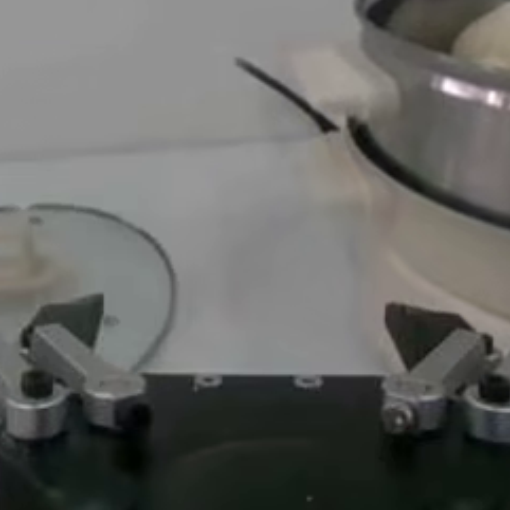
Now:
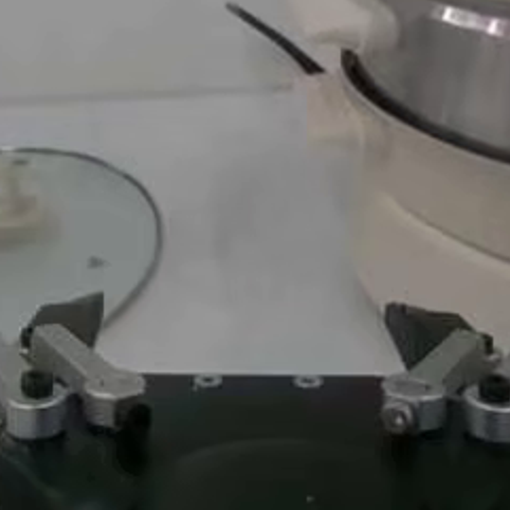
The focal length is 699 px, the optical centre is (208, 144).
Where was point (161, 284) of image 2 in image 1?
[176, 343]
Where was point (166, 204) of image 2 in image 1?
[179, 259]
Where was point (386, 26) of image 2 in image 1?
[387, 94]
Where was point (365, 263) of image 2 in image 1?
[376, 321]
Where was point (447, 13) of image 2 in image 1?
[446, 83]
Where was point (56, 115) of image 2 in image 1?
[70, 169]
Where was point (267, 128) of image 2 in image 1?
[278, 178]
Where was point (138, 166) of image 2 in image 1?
[151, 220]
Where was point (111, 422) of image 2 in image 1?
on the gripper
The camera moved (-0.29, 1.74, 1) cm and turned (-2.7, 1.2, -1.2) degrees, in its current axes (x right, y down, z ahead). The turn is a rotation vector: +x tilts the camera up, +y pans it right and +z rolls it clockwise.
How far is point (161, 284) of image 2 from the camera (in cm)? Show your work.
Match in image 1: (176, 343)
Lens distortion: small
Corrected for the turn = (176, 343) rotated by (2.7, -1.2, 1.2) degrees = (158, 307)
Parallax in y = 307 - 284 = 23 px
Pixels from centre = 307 - 144 = 163 px
Depth = (focal length · move down - pixels from centre · move ahead) / parallax = (699 · 1.74 - 163 · 1) / 23 = (1216.26 - 163) / 23 = 1053.26 / 23 = 45.8 cm
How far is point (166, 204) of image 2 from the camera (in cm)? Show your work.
Match in image 1: (179, 259)
Lens distortion: small
Corrected for the turn = (179, 259) rotated by (2.7, -1.2, 1.2) degrees = (163, 225)
Parallax in y = 225 - 204 = 21 px
Pixels from centre = 225 - 144 = 81 px
Depth = (focal length · move down - pixels from centre · move ahead) / parallax = (699 · 1.74 - 81 · 1) / 21 = (1216.26 - 81) / 21 = 1135.26 / 21 = 54.1 cm
